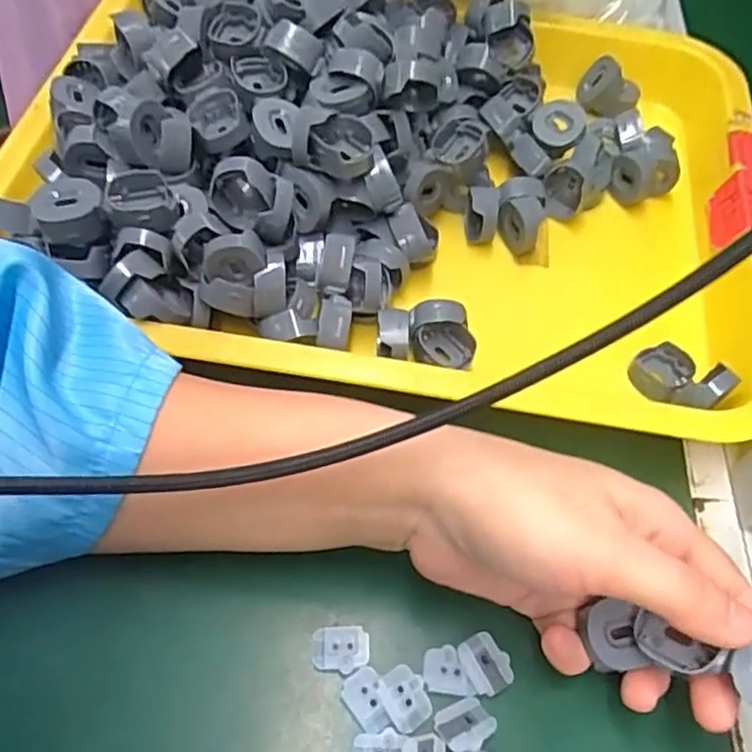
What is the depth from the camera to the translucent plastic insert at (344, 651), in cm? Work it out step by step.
Opposite edges: (312, 651), (370, 651)
Actual size across the view ≈ 2.2 cm
Size in pixels = 370 - 312 = 58 px
Focal length ≈ 660 px
Depth = focal length * actual size / size in pixels = 660 * 2.2 / 58 = 25.0 cm
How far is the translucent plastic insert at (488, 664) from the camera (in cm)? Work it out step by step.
Opposite edges: (470, 636), (501, 691)
Actual size across the view ≈ 2.4 cm
Size in pixels = sqrt((501 - 470)^2 + (691 - 636)^2) = 63 px
Depth = focal length * actual size / size in pixels = 660 * 2.4 / 63 = 25.1 cm
